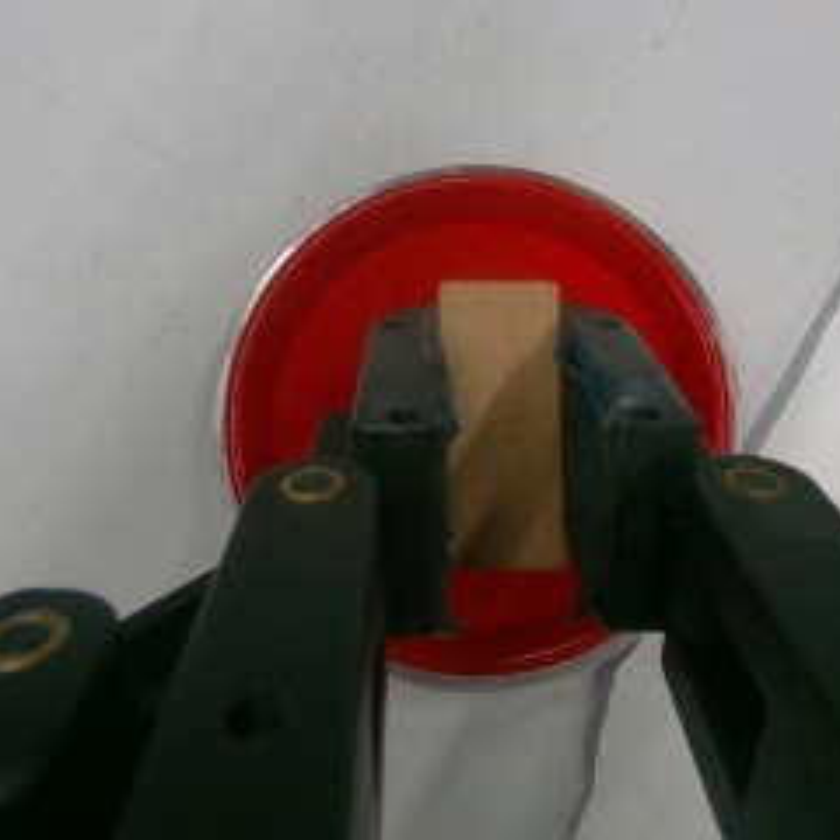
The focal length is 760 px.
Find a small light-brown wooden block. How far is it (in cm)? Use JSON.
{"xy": [498, 316], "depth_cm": 8.7}
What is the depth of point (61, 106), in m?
0.135
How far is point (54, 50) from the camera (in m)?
0.136
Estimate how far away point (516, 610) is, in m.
0.112
